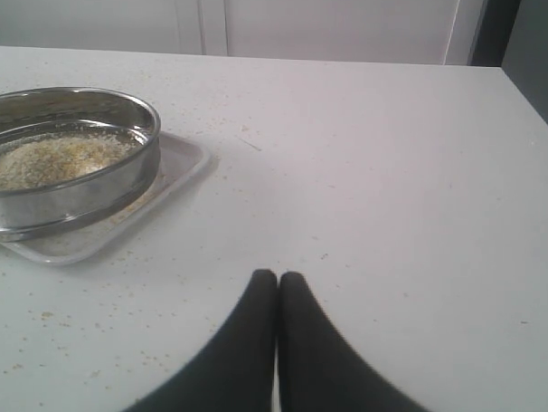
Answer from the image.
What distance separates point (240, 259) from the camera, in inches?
14.0 in
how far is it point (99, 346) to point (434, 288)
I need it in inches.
9.3 in
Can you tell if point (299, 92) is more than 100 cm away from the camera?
No
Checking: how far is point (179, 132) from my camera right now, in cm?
51.9 cm
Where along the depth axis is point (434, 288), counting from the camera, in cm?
33.1 cm
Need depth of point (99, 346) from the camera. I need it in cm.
29.7 cm
